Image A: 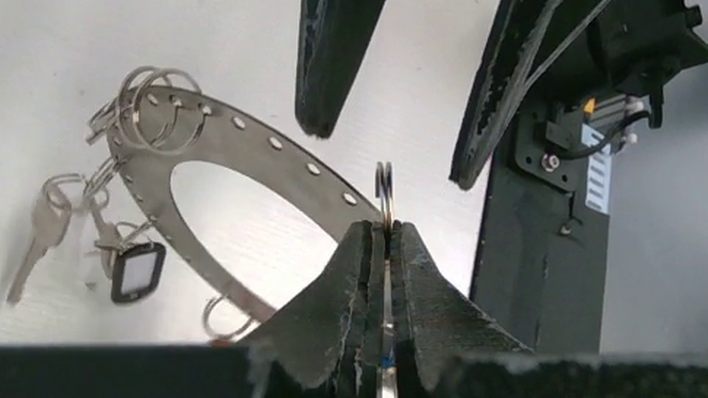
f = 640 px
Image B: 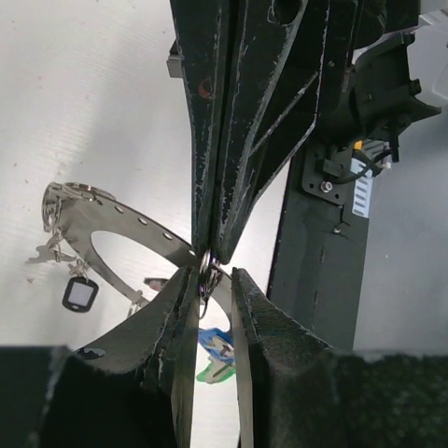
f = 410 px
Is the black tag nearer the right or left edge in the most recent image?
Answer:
left
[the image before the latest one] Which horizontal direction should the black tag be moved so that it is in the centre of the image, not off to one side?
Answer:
right
